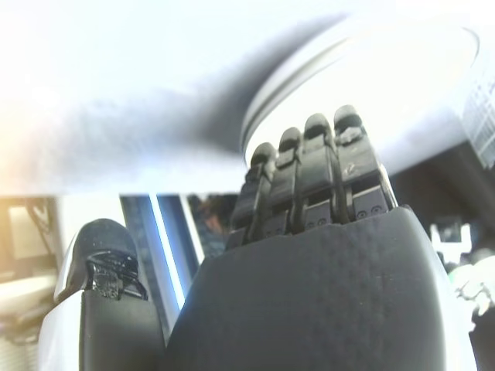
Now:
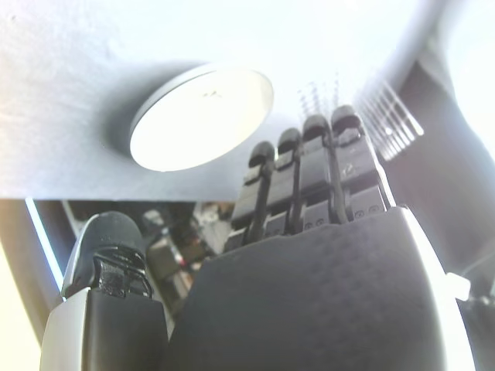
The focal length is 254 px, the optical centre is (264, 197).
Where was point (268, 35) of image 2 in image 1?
out of view
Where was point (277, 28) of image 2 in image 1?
out of view
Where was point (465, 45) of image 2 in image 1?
out of view
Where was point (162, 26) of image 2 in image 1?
out of view
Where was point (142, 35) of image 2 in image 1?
out of view
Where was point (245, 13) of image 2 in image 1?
out of view
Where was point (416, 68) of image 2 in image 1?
out of view
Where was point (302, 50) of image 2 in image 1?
out of view
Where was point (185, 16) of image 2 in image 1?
out of view
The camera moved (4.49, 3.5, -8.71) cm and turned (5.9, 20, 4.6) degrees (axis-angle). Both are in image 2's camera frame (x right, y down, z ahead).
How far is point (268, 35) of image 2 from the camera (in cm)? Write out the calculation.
Same point in image 1: out of view, so can't triangulate
Depth ≈ 27.6 cm
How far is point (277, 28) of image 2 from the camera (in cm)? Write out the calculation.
Same point in image 1: out of view, so can't triangulate
Depth ≈ 27.4 cm
